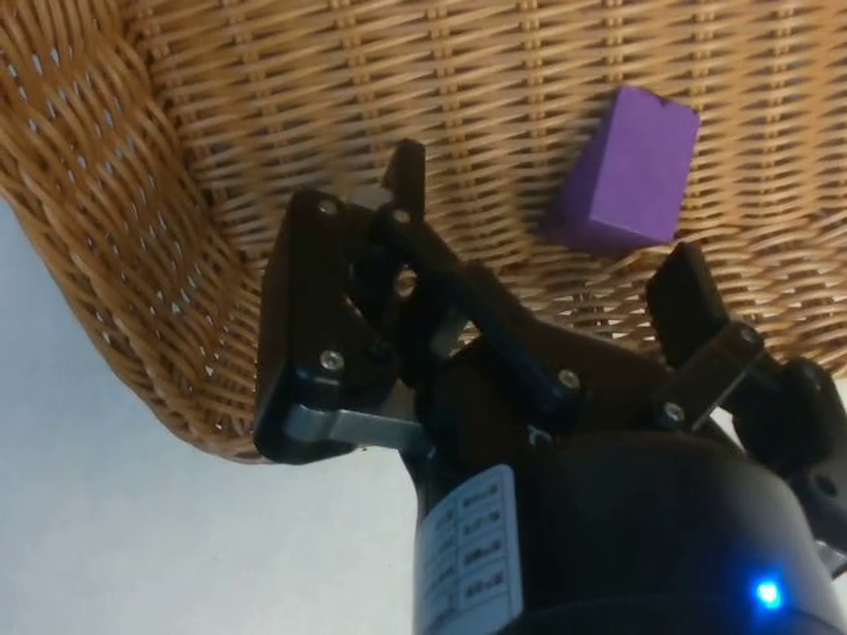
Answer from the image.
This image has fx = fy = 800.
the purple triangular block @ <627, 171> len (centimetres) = 5.5
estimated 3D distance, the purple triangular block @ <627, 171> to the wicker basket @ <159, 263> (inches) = 5.8
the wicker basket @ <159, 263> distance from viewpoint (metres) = 0.251
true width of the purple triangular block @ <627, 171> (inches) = 1.4
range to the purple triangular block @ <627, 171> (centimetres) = 24.9
